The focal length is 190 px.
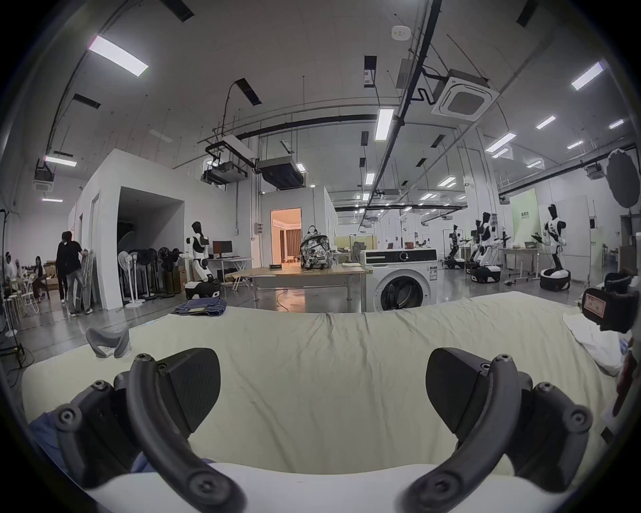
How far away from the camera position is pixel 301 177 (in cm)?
614.6

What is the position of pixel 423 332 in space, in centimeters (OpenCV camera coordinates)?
(35.9, 26.3, 56.9)

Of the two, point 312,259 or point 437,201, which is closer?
point 312,259

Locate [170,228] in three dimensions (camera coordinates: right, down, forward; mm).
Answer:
(-4098, -775, 4107)

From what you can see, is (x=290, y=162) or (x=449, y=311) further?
(x=290, y=162)

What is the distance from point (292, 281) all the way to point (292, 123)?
3841mm

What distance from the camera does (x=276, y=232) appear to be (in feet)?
23.343

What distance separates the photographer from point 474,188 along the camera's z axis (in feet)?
15.830

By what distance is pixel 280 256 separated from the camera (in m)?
7.158

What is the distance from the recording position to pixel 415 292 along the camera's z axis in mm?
1446

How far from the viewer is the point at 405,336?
0.565 metres

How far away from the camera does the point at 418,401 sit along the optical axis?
0.273 metres

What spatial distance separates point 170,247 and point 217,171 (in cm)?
262.4

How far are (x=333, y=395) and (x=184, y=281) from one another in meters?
5.021

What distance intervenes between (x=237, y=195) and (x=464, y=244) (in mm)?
8223

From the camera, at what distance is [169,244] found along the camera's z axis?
4.111 metres

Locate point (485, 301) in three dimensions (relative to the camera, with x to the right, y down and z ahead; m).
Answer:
(0.855, 0.228, 0.725)

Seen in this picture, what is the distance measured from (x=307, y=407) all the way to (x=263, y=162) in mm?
5841

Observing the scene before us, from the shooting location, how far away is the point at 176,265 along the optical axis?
3.821 meters

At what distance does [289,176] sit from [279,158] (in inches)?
27.92

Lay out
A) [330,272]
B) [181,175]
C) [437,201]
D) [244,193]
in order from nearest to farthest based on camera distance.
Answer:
[330,272] < [181,175] < [244,193] < [437,201]

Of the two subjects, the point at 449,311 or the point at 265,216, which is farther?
the point at 265,216

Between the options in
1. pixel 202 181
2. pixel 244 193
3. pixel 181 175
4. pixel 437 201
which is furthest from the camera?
pixel 437 201
